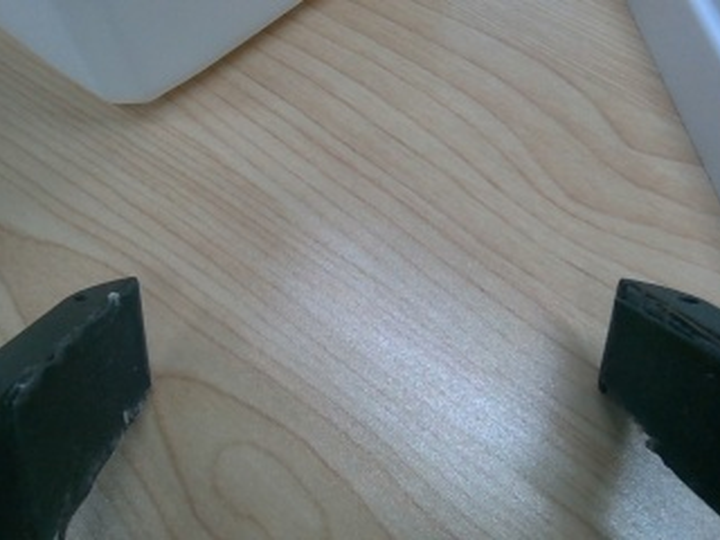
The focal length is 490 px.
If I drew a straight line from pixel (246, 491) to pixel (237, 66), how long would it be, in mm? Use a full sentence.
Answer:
The segment joining pixel (246, 491) and pixel (237, 66) has a length of 112 millimeters.
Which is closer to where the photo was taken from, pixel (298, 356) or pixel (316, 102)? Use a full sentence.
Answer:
When pixel (298, 356) and pixel (316, 102) are compared by distance to the camera, the closer is pixel (298, 356).
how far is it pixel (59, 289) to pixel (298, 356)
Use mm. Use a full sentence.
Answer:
The distance separating pixel (59, 289) and pixel (298, 356) is roughly 56 millimeters.
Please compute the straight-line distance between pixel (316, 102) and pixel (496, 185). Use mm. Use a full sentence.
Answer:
The segment joining pixel (316, 102) and pixel (496, 185) has a length of 53 millimeters.
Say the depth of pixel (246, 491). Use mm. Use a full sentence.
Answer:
The estimated depth of pixel (246, 491) from the camera is 88 millimeters.
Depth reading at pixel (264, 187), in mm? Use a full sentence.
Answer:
In camera coordinates, pixel (264, 187) has a depth of 119 millimeters.
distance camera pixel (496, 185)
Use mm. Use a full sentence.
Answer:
Seen from the camera, pixel (496, 185) lies at a depth of 122 millimeters.
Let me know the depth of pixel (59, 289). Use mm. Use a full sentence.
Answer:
The distance between the lens and pixel (59, 289) is 104 millimeters.
